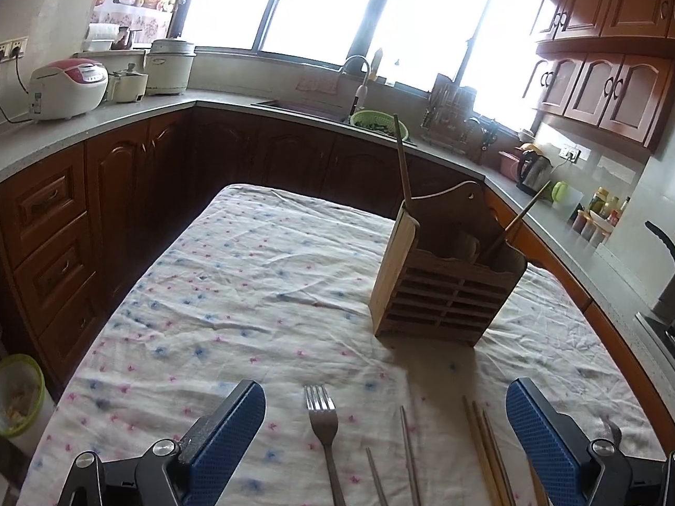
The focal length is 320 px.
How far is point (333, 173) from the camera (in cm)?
138.2
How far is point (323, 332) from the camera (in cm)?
34.3
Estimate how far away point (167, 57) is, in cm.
95.3
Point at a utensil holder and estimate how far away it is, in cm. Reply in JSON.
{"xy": [439, 283], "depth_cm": 33.7}
